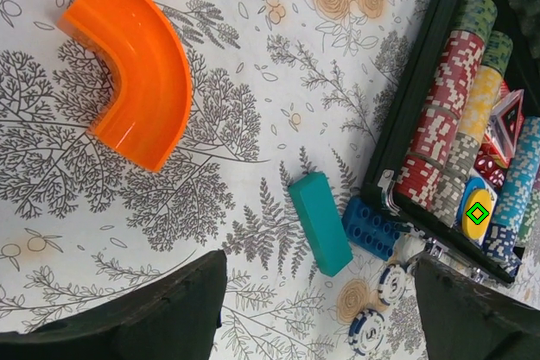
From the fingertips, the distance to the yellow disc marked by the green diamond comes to 0.257 meters.
